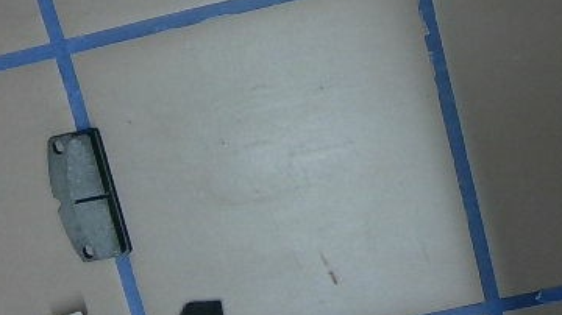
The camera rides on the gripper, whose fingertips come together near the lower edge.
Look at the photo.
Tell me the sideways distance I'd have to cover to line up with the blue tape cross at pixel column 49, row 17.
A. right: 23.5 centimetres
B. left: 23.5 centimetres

B

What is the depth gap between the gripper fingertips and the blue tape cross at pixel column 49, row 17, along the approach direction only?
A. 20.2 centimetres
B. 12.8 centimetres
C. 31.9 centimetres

C

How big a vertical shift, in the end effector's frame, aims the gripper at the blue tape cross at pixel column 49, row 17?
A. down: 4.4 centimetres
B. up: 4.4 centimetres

B

